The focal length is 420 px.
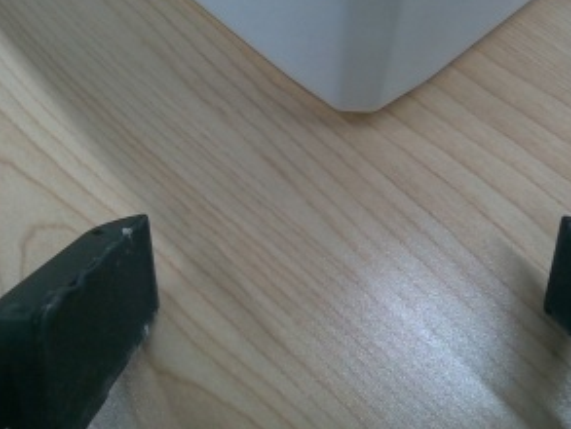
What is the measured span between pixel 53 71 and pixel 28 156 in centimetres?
3.2

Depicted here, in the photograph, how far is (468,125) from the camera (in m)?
0.12

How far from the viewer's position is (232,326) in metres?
0.10

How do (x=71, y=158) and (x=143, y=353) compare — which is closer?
(x=143, y=353)

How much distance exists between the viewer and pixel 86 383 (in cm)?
6.8

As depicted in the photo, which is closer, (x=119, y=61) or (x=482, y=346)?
(x=482, y=346)

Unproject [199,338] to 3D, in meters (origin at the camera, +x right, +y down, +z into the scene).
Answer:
(-0.019, 0.028, 0.098)

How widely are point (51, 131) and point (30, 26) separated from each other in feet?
0.16

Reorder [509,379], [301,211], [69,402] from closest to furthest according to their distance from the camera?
[69,402] < [509,379] < [301,211]

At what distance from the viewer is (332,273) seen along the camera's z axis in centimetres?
10.2

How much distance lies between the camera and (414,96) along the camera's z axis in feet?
0.41

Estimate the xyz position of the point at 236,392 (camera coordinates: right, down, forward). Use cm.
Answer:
(-1.0, 3.9, 9.3)

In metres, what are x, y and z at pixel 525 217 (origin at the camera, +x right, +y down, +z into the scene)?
(0.062, 0.001, 0.105)

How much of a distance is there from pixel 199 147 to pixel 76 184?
1.35 inches

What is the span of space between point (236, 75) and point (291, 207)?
0.162 feet

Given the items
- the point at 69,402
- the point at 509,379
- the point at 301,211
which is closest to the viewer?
the point at 69,402

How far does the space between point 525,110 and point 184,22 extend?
0.370 feet

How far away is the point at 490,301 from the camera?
3.82 inches

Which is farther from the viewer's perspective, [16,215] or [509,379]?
[16,215]

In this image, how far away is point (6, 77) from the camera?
13.8 centimetres

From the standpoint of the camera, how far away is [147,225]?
3.39 inches

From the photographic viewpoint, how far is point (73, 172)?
0.12 m

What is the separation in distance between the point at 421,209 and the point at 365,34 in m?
0.05
